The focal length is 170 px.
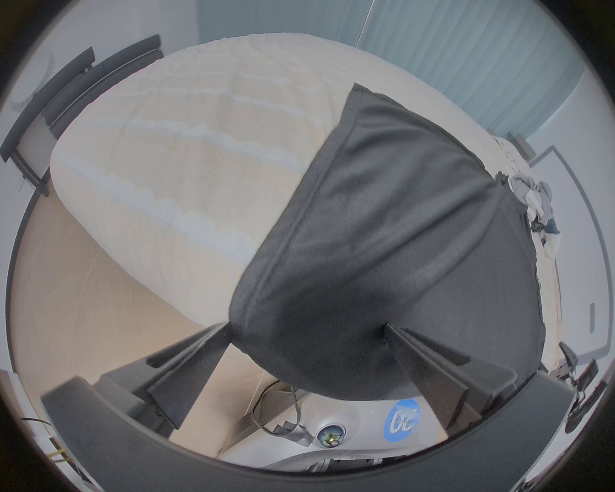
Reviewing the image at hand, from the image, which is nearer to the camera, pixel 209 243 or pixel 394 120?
pixel 209 243

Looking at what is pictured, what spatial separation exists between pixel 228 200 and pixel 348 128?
137mm

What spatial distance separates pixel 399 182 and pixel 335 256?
9.6cm

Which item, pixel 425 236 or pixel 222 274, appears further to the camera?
pixel 425 236

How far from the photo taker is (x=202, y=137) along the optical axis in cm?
11.3

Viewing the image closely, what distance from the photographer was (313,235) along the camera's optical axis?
103mm

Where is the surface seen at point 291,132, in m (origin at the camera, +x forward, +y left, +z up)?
(0.135, 0.014, 0.104)

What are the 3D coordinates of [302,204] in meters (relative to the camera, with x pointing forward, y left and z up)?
(0.109, 0.003, 0.027)

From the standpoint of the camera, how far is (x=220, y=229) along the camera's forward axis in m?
0.094

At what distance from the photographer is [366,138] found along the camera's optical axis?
0.145 meters

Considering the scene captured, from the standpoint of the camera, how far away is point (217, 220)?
0.095 meters

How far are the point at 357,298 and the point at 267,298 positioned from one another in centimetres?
5.6

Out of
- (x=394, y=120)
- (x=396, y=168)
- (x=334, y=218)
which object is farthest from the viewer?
(x=394, y=120)

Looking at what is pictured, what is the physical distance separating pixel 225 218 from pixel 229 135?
0.278 ft

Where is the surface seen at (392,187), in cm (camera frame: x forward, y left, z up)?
(12.8, -7.3, 4.9)

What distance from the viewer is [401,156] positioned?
0.148 meters

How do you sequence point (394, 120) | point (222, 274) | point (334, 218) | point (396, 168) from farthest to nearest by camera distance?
point (394, 120) → point (396, 168) → point (334, 218) → point (222, 274)

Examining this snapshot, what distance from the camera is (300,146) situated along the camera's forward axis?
0.427ft

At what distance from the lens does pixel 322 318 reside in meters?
0.096

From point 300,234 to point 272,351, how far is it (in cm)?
7.3

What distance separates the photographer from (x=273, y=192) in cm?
10.9

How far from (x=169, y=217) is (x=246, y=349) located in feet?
0.323

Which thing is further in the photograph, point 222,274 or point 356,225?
point 356,225
